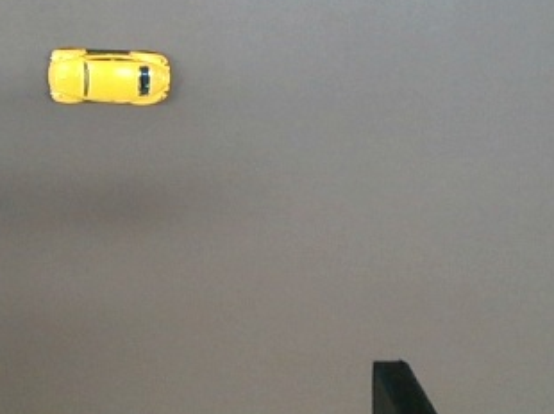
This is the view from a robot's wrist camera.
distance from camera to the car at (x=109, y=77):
56 centimeters
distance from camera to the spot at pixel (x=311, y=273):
67 centimeters
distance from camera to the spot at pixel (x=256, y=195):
64 centimeters
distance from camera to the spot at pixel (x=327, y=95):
61 centimeters
